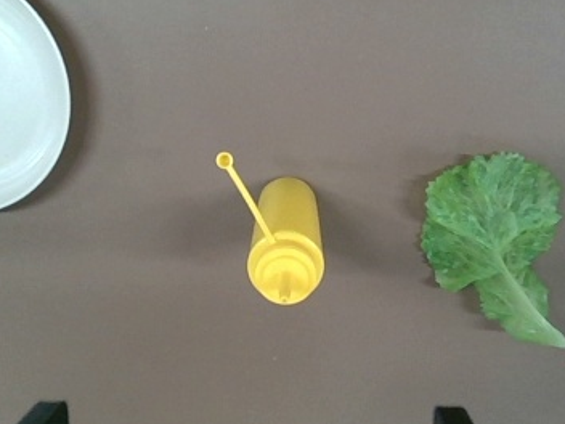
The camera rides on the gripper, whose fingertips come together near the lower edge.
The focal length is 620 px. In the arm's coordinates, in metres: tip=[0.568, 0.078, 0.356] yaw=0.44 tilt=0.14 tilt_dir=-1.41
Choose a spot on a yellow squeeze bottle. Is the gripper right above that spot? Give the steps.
Yellow squeeze bottle: pixel (284, 248)
Going straight down, the gripper lands at: (296, 159)
Offset right in the picture ≈ -0.003 m
Offset up in the picture ≈ -0.026 m
Picture right, in the arm's axes = (cos(yaw), sin(yaw)) = (cos(0.44), sin(0.44)) = (0.905, 0.426)
Picture up, in the arm's axes = (-sin(yaw), cos(yaw)) = (-0.426, 0.905)
Move = offset right * picture right + offset up * picture up = -0.003 * (0.905, 0.426) + (-0.026) * (-0.426, 0.905) = (0.008, -0.025) m
New position = tip + move = (0.568, 0.078) + (0.008, -0.025) = (0.576, 0.053) m
Length of the move = sqrt(0.008^2 + (-0.025)^2) = 0.026 m
Lined up (within 0.02 m)? 0.026 >= 0.02, so no
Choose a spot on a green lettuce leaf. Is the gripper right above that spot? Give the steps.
Green lettuce leaf: pixel (495, 232)
Going straight down, the gripper lands at: (296, 159)
Offset right in the picture ≈ 0.160 m
Offset up in the picture ≈ -0.057 m
Picture right, in the arm's axes = (cos(yaw), sin(yaw)) = (cos(0.44), sin(0.44)) = (0.905, 0.426)
Picture up, in the arm's axes = (-sin(yaw), cos(yaw)) = (-0.426, 0.905)
Move = offset right * picture right + offset up * picture up = 0.160 * (0.905, 0.426) + (-0.057) * (-0.426, 0.905) = (0.169, 0.017) m
New position = tip + move = (0.568, 0.078) + (0.169, 0.017) = (0.737, 0.095) m
Length of the move = sqrt(0.169^2 + 0.017^2) = 0.170 m
Lined up (within 0.02 m)? 0.170 >= 0.02, so no
